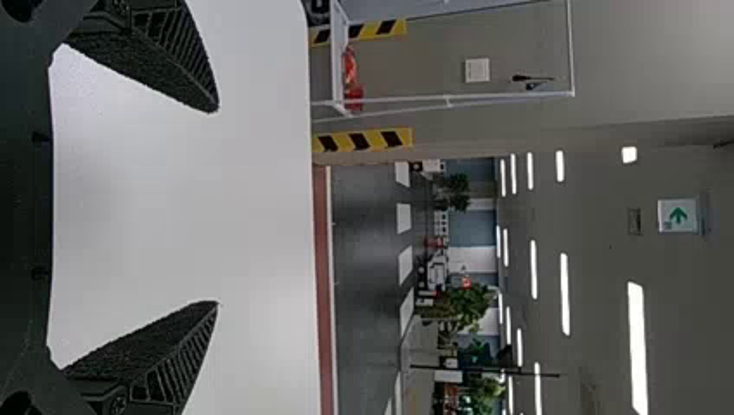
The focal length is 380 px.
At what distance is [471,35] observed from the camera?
200.1 cm

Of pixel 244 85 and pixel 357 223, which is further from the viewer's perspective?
pixel 357 223

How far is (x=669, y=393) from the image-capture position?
305.7 cm

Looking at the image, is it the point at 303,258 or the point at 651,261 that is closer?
the point at 303,258

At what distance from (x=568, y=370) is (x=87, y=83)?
6812mm

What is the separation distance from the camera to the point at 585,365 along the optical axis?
16.201 feet

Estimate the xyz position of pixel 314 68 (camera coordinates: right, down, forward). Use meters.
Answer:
(-0.308, -0.802, 2.176)

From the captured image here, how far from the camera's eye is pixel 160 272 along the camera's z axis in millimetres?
288

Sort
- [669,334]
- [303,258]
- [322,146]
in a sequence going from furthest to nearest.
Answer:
[669,334]
[322,146]
[303,258]

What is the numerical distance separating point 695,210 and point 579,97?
1466mm

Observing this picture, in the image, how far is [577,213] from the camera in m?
5.158

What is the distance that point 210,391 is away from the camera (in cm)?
34.0

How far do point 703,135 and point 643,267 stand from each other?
1.713 m

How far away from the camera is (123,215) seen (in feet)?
0.844

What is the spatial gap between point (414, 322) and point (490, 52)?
6.608 m

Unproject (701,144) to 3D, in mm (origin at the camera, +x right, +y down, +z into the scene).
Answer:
(2130, -393, 2362)

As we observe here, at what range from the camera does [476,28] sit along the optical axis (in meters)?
1.994

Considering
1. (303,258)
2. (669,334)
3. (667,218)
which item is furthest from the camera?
(669,334)

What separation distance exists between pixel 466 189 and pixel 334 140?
6883 millimetres

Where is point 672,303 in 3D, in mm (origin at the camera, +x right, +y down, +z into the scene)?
(2455, 786, 2982)

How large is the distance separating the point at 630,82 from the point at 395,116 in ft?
3.832

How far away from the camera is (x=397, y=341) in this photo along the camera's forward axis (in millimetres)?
5994

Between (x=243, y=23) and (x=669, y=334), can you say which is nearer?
(x=243, y=23)
